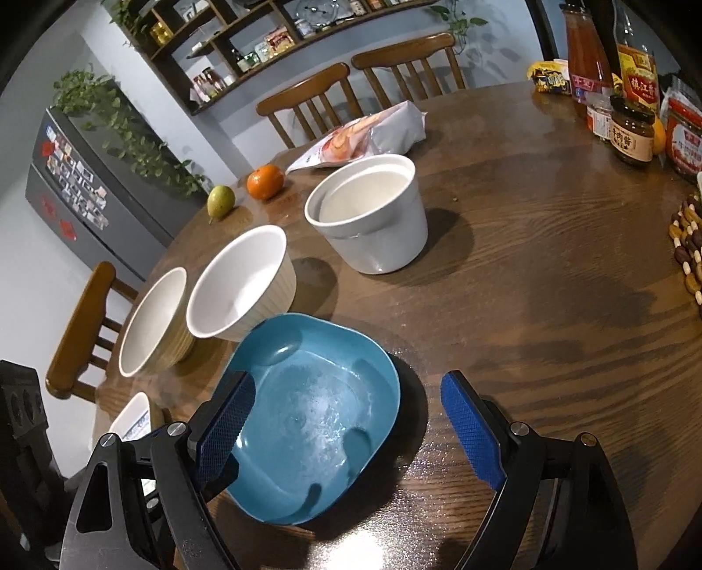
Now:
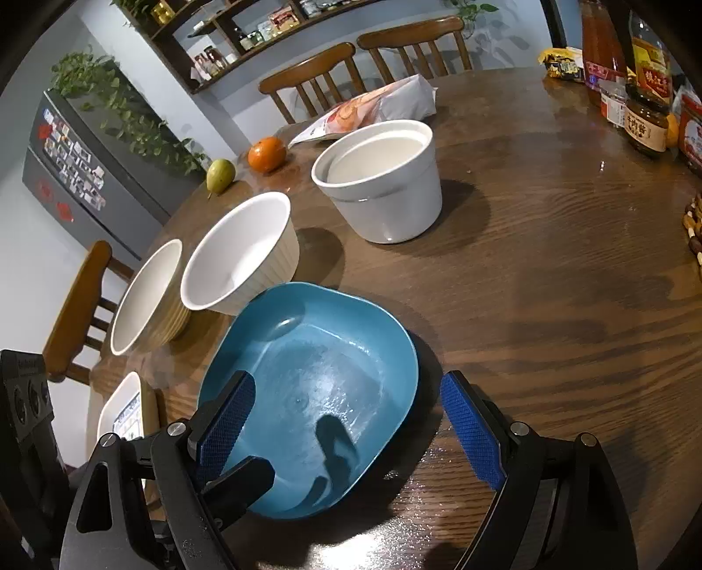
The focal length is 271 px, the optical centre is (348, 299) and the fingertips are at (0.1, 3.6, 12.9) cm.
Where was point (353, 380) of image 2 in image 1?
[345, 401]
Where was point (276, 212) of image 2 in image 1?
[273, 245]
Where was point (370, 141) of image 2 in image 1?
[360, 176]
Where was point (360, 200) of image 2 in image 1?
[350, 236]
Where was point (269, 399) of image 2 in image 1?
[271, 419]
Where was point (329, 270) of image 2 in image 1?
[324, 299]
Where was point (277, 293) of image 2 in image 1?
[276, 323]
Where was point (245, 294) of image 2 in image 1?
[247, 323]
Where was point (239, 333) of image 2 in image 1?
[242, 359]
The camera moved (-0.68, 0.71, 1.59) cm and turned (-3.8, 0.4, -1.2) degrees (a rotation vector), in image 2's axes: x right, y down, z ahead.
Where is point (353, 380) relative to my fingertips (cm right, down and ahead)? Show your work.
Match in image 1: (345, 401)
Lens distortion: small
Corrected for the turn = (345, 401) rotated by (3.8, -0.4, 1.2) degrees = (341, 381)
Parallax in x = 341 - 353 = -12 px
Pixels from centre = 341 - 348 = -7 px
Depth = (focal length * move right - pixels from centre * move ahead) / parallax = (271 * (-0.68) - (-7) * 1.59) / (-12) = (-184.28 - (-11.13)) / (-12) = -173.15 / (-12) = 14.4 cm
Right of the camera = (x - centre x) * depth / focal length = (353 - 348) * 14.4 / 271 = 0.3 cm
Down from the camera = (y - centre y) * depth / focal length = (380 - 299) * 14.4 / 271 = 4.3 cm
From the fingertips = (right, down, depth) - fingertips = (0.3, 4.3, 14.4) - (0.1, 3.6, 12.9) = (0.2, 0.7, 1.5) cm
Between the fingers? maybe
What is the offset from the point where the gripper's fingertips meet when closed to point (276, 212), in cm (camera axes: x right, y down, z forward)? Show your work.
Match in image 1: (273, 245)
Lens distortion: too large to triangulate
Depth ~ 21.5 cm
Right of the camera ~ -6.1 cm
Down from the camera ~ -7.4 cm
From the fingertips = (right, down, depth) - fingertips = (-6.1, -7.4, 21.5) - (0.1, 3.6, 12.9) = (-6.2, -11.0, 8.6) cm
Between the fingers? no
